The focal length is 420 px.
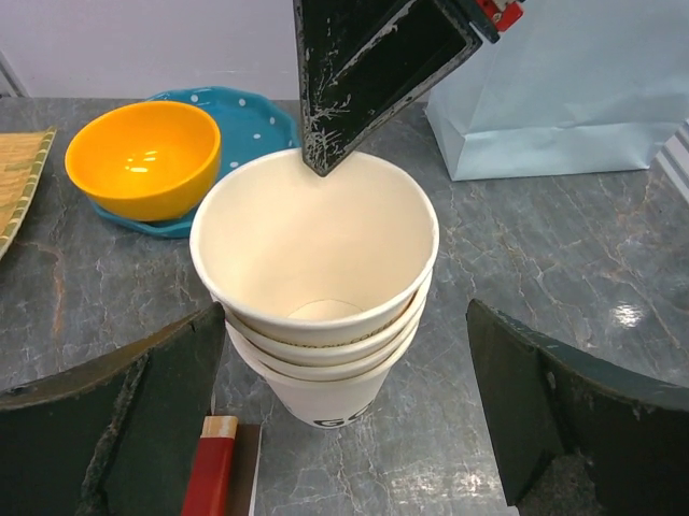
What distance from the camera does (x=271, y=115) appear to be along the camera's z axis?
42.5 centimetres

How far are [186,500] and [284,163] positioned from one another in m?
0.193

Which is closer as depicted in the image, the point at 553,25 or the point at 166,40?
the point at 553,25

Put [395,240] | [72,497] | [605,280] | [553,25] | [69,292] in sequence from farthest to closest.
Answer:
[605,280]
[69,292]
[553,25]
[395,240]
[72,497]

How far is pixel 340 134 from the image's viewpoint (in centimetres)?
16.7

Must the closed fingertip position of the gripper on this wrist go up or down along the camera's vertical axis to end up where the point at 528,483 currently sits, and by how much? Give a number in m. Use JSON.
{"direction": "down", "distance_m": 0.035}

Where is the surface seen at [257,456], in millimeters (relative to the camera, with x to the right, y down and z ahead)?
(-56, 118, 252)

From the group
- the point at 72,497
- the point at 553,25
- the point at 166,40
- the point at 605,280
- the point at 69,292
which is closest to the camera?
the point at 72,497

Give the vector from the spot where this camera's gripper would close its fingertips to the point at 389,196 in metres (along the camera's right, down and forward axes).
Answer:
(0.018, -0.045, 0.029)

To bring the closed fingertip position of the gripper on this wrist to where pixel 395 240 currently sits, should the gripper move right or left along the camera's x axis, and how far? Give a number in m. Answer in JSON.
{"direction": "right", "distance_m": 0.021}

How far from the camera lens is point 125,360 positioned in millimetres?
93

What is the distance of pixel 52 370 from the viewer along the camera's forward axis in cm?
28.0

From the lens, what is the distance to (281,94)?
0.518 metres

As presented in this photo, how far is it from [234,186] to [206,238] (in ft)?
0.087

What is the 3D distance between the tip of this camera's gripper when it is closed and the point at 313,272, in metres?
0.066

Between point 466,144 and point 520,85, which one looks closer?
point 520,85

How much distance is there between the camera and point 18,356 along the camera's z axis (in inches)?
11.20

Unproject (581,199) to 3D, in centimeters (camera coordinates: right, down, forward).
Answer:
(22.0, -5.7, 39.8)

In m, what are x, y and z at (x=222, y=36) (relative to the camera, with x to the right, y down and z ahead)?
(-0.141, -0.245, 0.458)

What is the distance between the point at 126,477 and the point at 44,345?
0.266m

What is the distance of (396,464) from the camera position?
253 millimetres

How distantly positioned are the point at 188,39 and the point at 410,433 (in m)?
0.456

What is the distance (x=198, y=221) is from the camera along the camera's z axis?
0.502 feet

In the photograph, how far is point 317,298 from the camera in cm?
21.9

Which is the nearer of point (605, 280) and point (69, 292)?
point (69, 292)

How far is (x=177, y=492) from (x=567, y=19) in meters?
0.347

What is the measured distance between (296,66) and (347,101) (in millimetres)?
378
